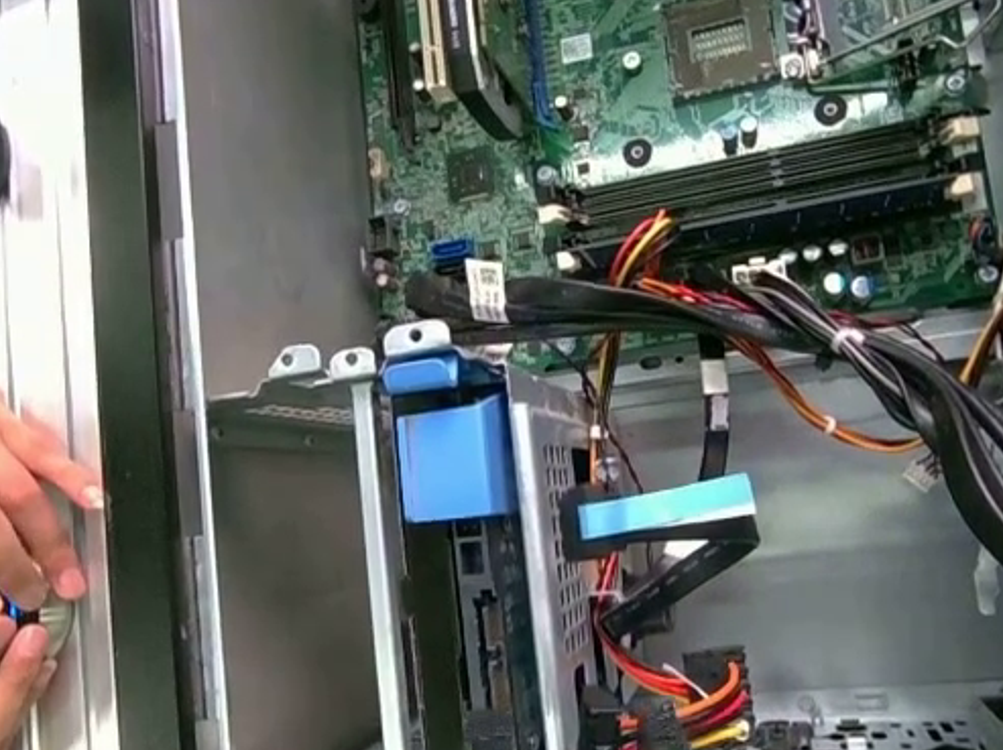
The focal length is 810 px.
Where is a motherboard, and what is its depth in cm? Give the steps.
Location: (770, 88)
Edges: (368, 127), (976, 115)
Span in pixels = √((976 - 368)² + (127 - 115)²) = 608 px
Physical span ≈ 24.4 cm
Depth = focal length × physical span / span in pixels = 810 × 24.4 / 608 = 32.5 cm
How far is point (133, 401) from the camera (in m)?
0.20
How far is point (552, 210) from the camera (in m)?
0.32
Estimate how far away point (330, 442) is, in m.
0.31
